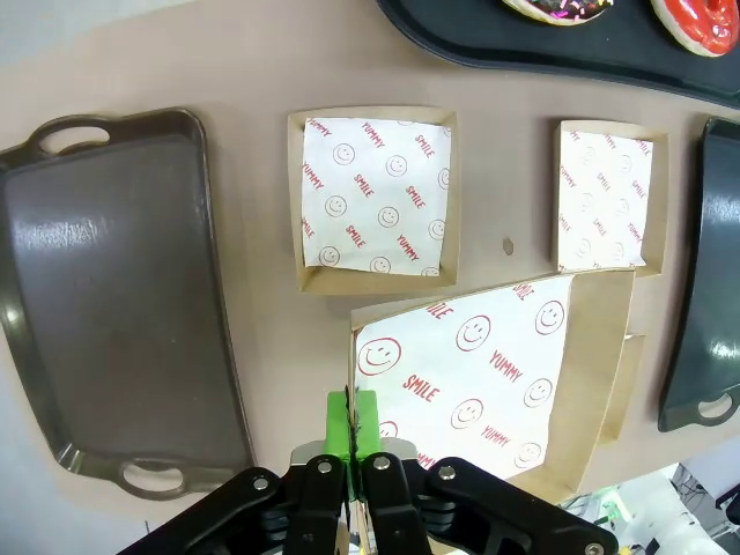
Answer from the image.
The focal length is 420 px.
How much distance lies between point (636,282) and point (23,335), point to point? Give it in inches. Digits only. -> 27.2
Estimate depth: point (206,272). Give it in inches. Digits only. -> 14.2
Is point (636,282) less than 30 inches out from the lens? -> yes
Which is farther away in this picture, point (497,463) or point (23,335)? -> point (23,335)
